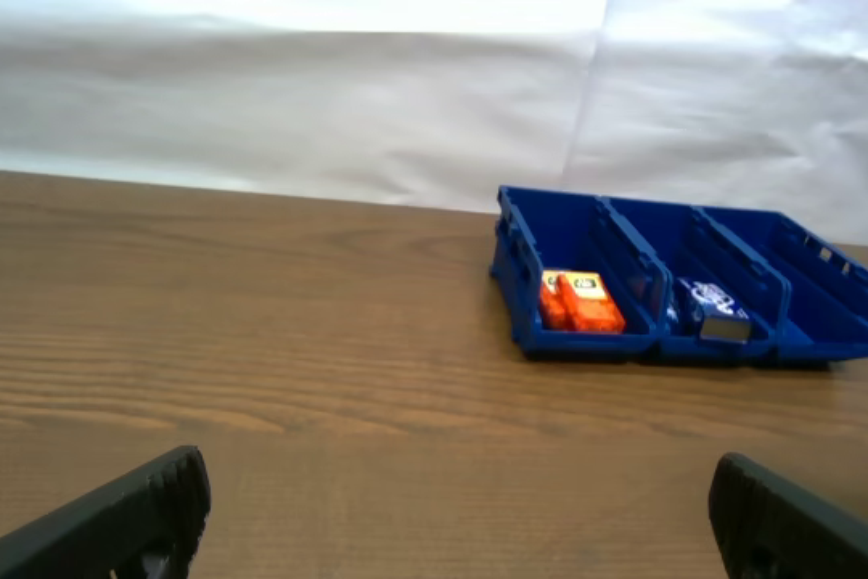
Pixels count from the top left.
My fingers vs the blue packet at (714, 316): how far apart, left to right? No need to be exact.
Right 18cm
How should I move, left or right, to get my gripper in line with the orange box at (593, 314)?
Right
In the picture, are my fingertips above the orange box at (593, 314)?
No
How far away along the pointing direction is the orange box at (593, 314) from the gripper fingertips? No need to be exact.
Approximately 27cm
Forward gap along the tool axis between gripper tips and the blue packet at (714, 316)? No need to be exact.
Approximately 27cm
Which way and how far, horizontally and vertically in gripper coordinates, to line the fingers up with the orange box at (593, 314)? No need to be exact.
Right 9cm and down 11cm
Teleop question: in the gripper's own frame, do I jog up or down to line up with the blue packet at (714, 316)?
Down
